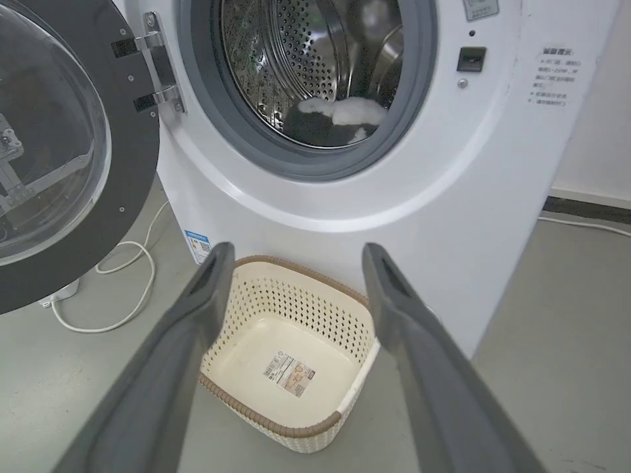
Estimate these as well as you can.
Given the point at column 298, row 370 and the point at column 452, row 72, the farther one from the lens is the point at column 298, row 370.
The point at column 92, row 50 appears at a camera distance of 40 centimeters.
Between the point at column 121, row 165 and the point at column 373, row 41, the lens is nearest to the point at column 121, row 165.
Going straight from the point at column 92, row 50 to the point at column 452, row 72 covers 43 centimeters.
